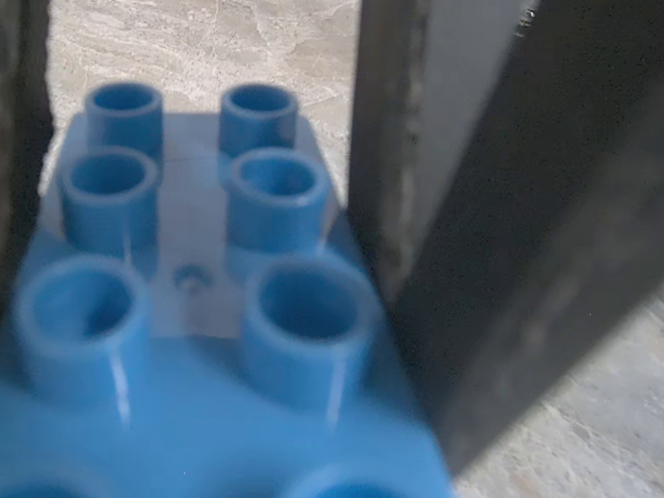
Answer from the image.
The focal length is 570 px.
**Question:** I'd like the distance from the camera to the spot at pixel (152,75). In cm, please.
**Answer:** It's about 25.6 cm away.

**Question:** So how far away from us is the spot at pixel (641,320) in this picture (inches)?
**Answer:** Depth: 7.8 in.

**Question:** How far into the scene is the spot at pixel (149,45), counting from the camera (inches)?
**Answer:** I'd say 10.9 in.

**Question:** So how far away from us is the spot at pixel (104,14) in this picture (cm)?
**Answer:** About 29.1 cm.

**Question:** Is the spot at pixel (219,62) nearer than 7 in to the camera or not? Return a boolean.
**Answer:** false

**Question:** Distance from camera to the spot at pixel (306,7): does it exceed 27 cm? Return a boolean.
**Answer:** true

